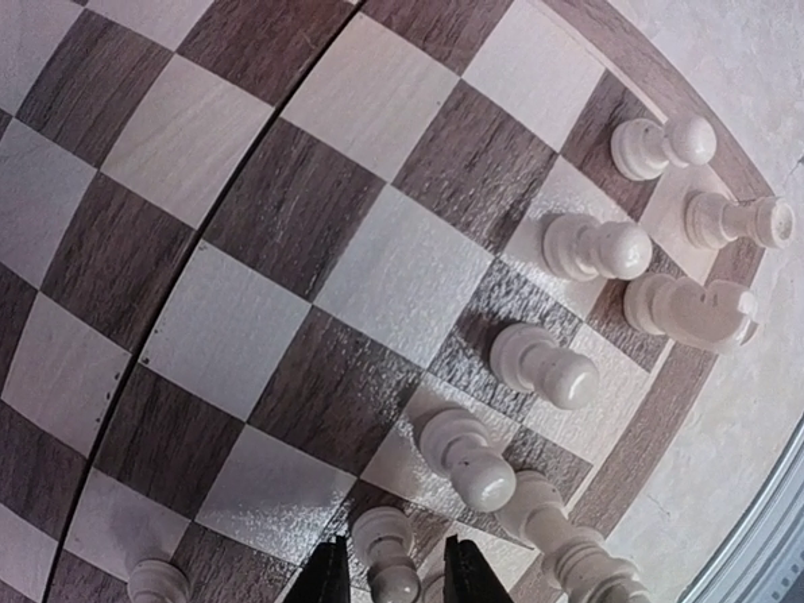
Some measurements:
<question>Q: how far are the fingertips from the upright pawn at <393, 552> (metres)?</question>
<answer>0.005 m</answer>
